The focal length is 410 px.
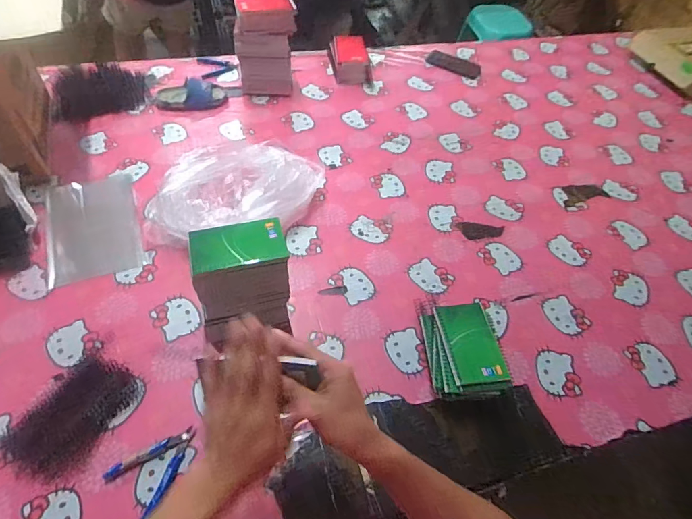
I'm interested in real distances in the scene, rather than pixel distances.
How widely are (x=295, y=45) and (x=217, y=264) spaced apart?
181.3 centimetres

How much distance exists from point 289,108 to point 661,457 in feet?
3.599

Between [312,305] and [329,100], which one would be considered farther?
[329,100]

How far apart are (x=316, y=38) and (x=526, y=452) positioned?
202.1cm

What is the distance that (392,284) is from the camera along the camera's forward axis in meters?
0.815

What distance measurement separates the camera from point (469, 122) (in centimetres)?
118.8

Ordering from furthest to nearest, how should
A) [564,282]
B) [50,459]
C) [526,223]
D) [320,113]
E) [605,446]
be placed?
[320,113]
[526,223]
[564,282]
[605,446]
[50,459]

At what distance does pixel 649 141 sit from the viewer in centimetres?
125.3

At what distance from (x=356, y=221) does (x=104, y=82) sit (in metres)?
0.776

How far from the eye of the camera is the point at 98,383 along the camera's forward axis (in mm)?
640

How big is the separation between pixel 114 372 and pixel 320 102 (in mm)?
865

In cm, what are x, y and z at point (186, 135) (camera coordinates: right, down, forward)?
(-39.9, -30.9, 101.8)

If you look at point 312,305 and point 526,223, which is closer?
point 312,305

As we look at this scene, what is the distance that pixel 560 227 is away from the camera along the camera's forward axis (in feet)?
3.136

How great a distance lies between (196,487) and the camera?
1.332 feet

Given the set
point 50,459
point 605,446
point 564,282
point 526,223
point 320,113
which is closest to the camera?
point 50,459

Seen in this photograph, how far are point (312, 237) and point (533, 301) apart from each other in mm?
458

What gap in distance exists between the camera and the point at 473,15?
2412 mm

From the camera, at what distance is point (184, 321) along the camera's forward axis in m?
0.719

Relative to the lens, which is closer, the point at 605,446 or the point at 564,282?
the point at 605,446

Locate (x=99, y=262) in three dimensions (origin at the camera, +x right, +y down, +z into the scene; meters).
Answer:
(-0.546, 0.006, 0.902)

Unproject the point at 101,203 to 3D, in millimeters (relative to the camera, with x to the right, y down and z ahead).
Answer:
(-535, -123, 889)

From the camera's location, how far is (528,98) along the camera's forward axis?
129.0 cm
